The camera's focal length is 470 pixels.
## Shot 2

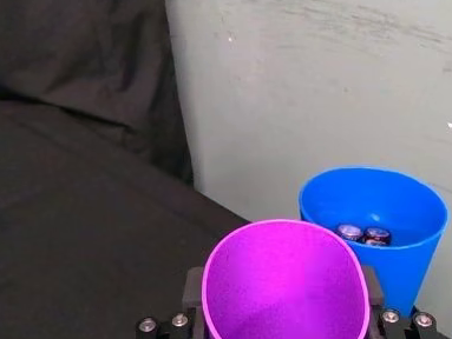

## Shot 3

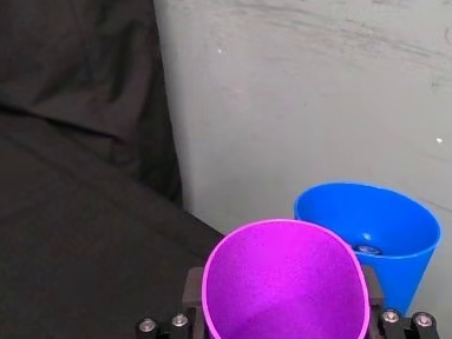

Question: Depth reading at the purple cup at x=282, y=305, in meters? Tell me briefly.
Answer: Approximately 0.175 metres.

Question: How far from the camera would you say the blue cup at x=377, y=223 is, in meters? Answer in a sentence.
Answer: The depth is 0.290 metres.

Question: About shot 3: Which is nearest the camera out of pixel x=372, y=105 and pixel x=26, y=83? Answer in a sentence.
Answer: The nearer one is pixel x=372, y=105.

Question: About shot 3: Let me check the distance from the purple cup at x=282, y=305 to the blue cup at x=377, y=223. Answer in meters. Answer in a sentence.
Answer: I get 0.137 metres.

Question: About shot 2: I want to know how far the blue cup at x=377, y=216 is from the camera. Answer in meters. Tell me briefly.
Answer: Maybe 0.235 metres.

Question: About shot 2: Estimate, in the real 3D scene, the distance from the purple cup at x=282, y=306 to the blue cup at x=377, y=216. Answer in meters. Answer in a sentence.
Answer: It's about 0.086 metres.

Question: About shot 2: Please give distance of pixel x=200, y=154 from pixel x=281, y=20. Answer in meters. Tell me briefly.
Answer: Roughly 0.409 metres in a straight line.

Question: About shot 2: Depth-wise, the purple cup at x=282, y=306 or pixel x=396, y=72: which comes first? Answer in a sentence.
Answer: The nearer one is the purple cup at x=282, y=306.

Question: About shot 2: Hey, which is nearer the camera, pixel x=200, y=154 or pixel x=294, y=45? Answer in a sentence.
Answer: Pixel x=294, y=45 sits closer.

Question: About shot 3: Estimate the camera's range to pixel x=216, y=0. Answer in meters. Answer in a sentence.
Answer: It's 0.756 metres away.

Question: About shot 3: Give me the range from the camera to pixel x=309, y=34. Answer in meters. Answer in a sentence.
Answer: I'd estimate 0.637 metres.

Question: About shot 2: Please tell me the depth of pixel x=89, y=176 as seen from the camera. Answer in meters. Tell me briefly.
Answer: Maybe 0.565 metres.

